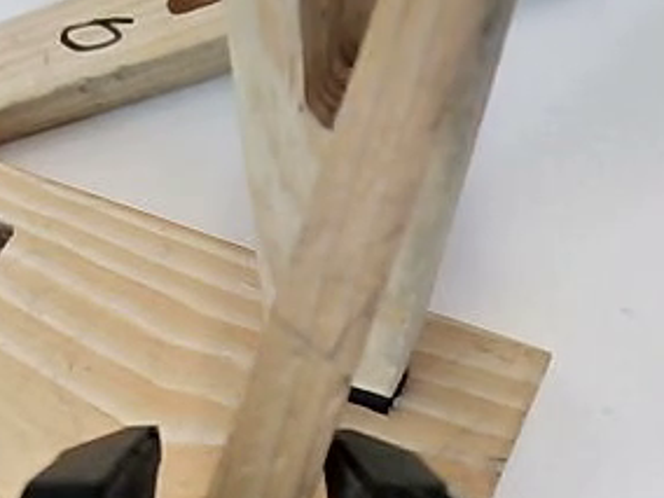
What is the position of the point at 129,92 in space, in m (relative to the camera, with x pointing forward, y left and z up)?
(0.234, 0.066, 0.050)

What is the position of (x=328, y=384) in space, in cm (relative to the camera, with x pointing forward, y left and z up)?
(7.7, 0.0, -1.5)

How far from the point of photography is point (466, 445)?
0.492 ft

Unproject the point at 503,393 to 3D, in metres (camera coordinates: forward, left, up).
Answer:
(0.155, -0.036, -0.031)

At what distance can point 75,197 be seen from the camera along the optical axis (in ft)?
0.586

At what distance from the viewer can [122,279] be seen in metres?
0.165

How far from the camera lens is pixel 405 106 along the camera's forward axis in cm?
8.3

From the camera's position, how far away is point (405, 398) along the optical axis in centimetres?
15.3

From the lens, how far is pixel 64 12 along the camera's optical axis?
23.8 centimetres

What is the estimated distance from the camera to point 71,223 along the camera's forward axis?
0.174 meters

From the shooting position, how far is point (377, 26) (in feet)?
0.296

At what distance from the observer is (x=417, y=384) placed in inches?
6.06
